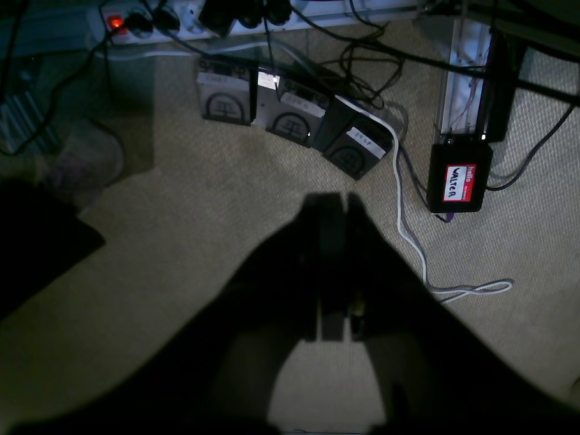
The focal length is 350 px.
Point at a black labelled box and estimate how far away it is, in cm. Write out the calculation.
Location: (458, 181)
Edge pixels: (455, 211), (463, 139)
Size in pixels = √((463 − 455)² + (211 − 139)²) = 72 px
Actual size ≈ 14.5 cm
Distance = focal length × actual size / size in pixels = 350 × 14.5 / 72 = 70.5 cm
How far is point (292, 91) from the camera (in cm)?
61.8
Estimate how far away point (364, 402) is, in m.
1.173
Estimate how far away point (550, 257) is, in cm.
89.7
